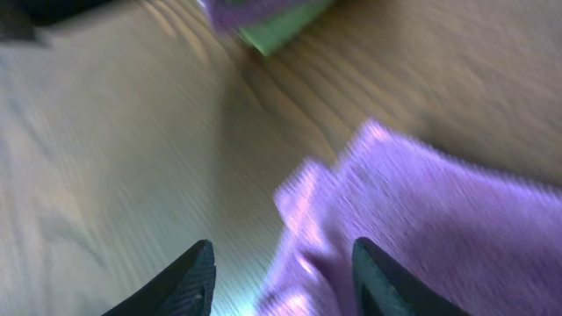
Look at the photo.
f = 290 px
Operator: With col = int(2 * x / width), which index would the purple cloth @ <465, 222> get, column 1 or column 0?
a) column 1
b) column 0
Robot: a
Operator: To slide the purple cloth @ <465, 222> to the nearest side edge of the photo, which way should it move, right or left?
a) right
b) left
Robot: a
